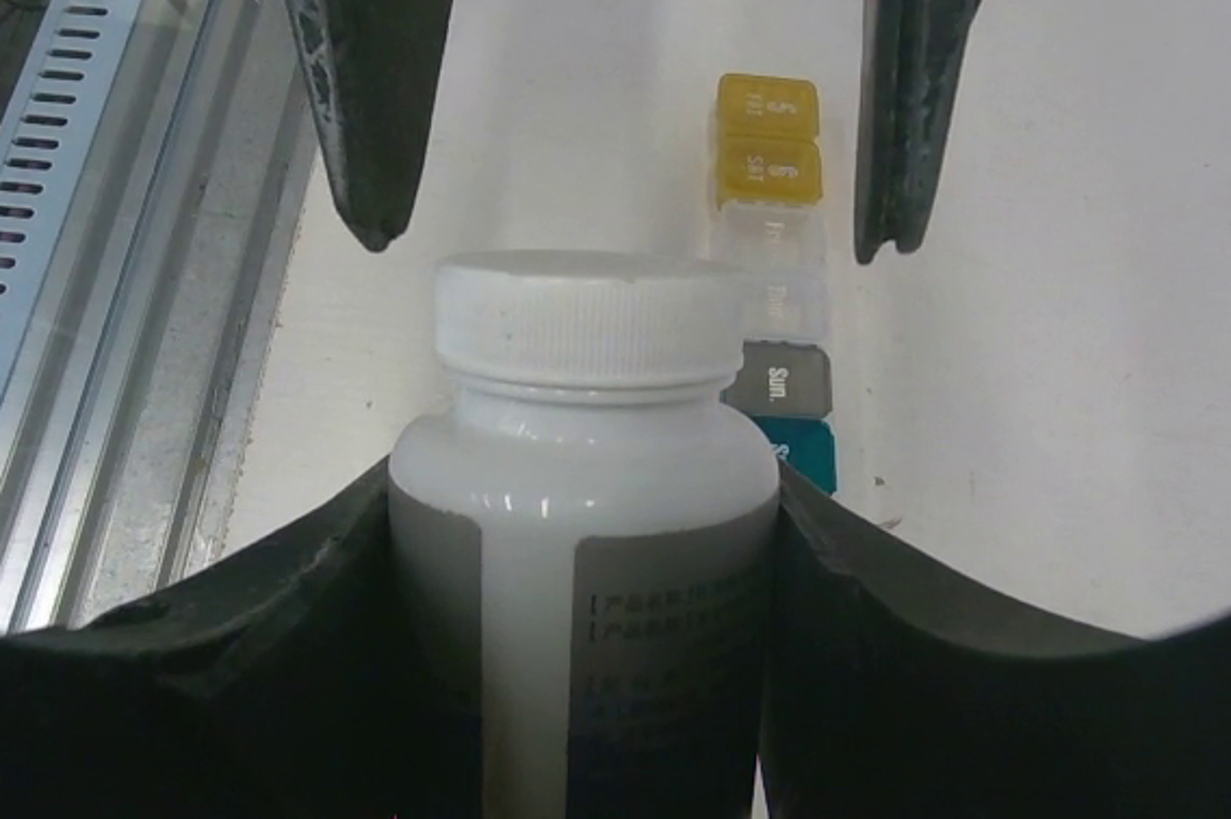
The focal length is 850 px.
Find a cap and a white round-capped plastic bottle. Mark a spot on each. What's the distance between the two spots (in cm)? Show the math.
Cap: pixel (532, 319), depth ≈ 8.9 cm
White round-capped plastic bottle: pixel (584, 510), depth ≈ 8.9 cm
Offset in the image plane ≈ 2.1 cm
Depth offset = 8.9 - 8.9 = 0.0 cm
Distance = √(offset in the image plane² + depth offset²) = √(2.1² + 0.0²) = 2.1 cm
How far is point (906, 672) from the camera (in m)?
0.07
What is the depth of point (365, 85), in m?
0.11
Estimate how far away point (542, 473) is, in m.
0.09
